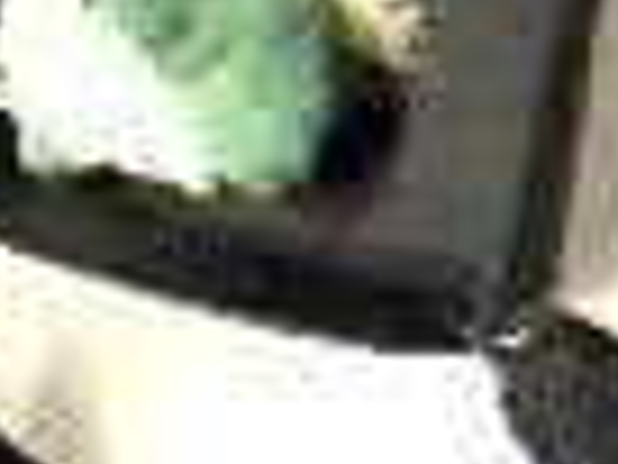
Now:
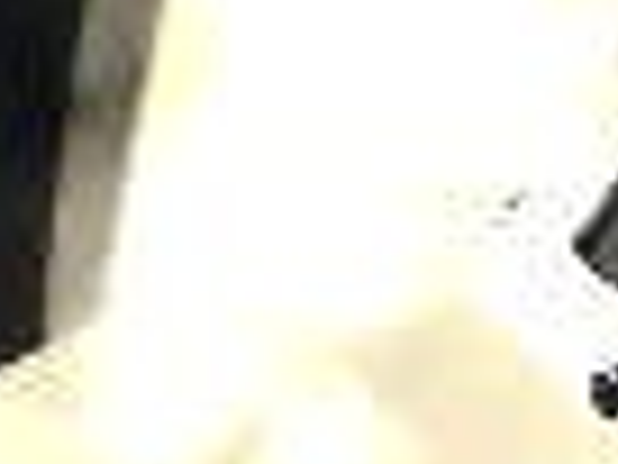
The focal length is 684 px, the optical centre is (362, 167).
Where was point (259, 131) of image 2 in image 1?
out of view
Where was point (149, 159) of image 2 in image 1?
out of view
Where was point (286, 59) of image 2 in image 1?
out of view
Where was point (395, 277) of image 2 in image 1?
out of view
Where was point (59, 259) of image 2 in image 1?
[569, 226]
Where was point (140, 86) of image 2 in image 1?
out of view
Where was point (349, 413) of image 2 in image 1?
out of view
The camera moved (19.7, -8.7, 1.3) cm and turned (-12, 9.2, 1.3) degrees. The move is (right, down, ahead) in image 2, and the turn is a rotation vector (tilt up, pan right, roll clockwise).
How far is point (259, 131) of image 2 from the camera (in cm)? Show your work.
Match in image 1: out of view, so can't triangulate
Estimated depth ≈ 29.0 cm
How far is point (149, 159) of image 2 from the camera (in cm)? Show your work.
Match in image 1: out of view, so can't triangulate
Estimated depth ≈ 30.5 cm
